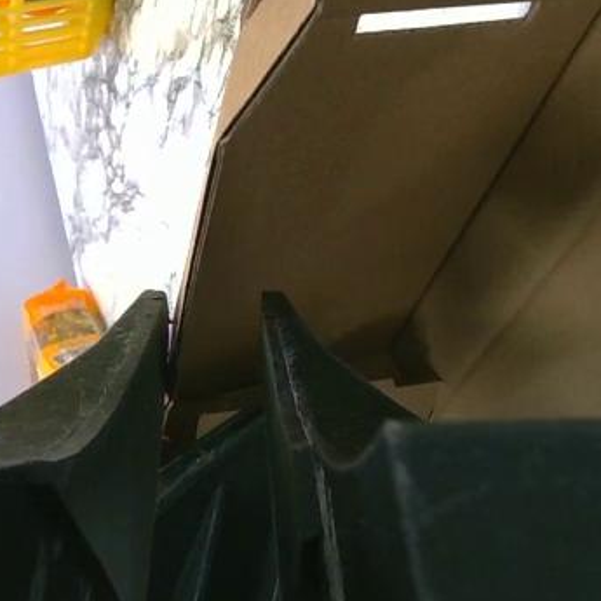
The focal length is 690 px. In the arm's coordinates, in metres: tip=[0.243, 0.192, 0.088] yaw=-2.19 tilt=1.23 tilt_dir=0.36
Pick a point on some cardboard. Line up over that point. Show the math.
Cardboard: pixel (364, 147)
Spot straight below the gripper: (221, 308)
Offset right in the image ≈ 0.009 m
Offset up in the image ≈ 0.034 m
Image right, in the arm's axes = (cos(yaw), sin(yaw)) = (cos(-2.19), sin(-2.19)) = (-0.580, -0.814)
Image up, in the arm's axes = (-sin(yaw), cos(yaw)) = (0.814, -0.580)
Move = offset right × image right + offset up × image up = 0.009 × (-0.580, -0.814) + 0.034 × (0.814, -0.580) = (0.022, -0.027) m
New position = tip + move = (0.243, 0.192) + (0.022, -0.027) = (0.265, 0.165) m
Distance to move = √(0.022² + (-0.027)²) = 0.035 m
Lined up already (within 0.02 m)? 0.035 ≥ 0.02, so no
